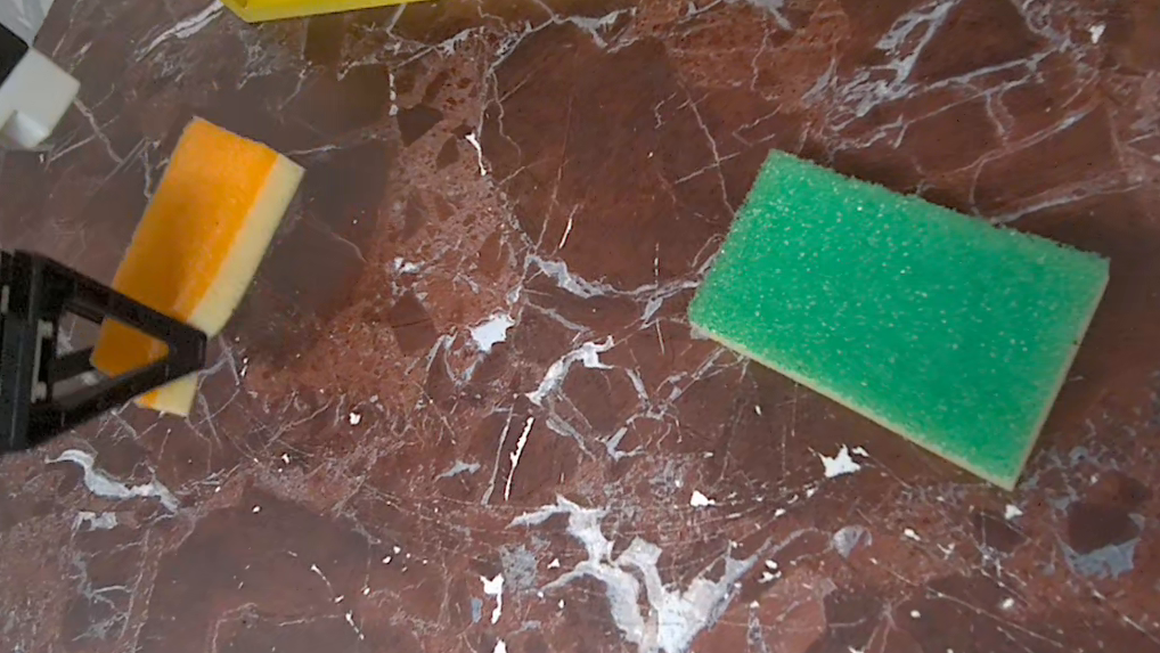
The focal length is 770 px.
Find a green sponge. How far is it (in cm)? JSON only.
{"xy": [905, 305], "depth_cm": 24.5}
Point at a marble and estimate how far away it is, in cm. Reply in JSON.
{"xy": [617, 642], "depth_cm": 27.2}
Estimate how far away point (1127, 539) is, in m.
0.218
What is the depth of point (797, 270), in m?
0.266
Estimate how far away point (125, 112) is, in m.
0.539
